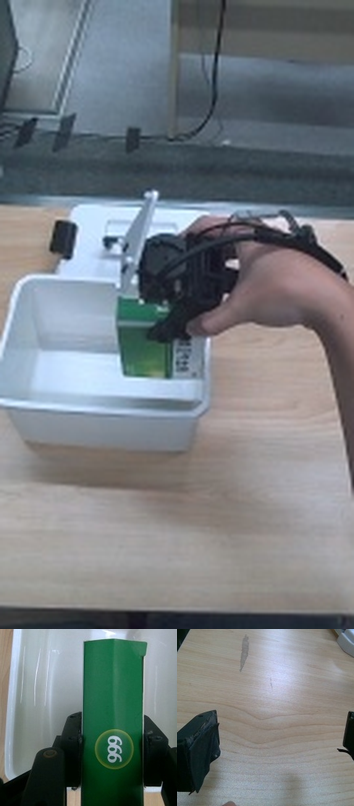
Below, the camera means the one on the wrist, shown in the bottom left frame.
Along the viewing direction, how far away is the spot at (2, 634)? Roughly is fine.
27 centimeters
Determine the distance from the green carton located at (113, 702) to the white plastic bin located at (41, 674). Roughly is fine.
22 centimeters
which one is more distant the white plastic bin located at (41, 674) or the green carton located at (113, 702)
the white plastic bin
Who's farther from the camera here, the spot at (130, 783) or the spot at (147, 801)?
the spot at (147, 801)
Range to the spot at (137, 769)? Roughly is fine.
8 centimeters
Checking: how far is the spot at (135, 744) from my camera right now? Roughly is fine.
8 centimeters
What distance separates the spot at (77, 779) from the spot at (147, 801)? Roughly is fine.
27 centimeters
